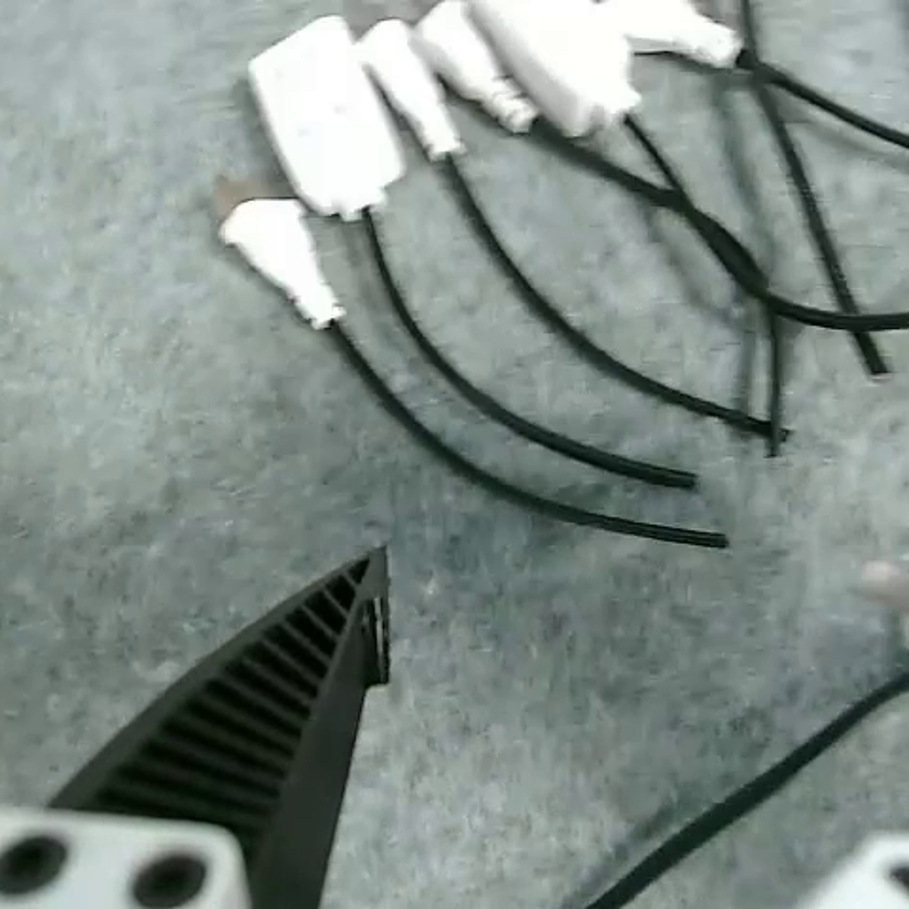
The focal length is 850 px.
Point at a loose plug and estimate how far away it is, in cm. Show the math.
Pixel: (285, 247)
Opposite edges: (257, 272), (304, 222)
Apparent size = sqrt((304 - 257)^2 + (272 - 222)^2) = 69 px
Actual size ≈ 2.1 cm
Distance from the camera = focal length * actual size / apparent size = 850 * 2.1 / 69 = 25.9 cm
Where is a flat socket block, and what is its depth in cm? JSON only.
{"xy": [324, 116], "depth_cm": 23.8}
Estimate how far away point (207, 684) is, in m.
0.10
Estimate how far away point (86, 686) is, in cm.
24.3
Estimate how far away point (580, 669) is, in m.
0.22
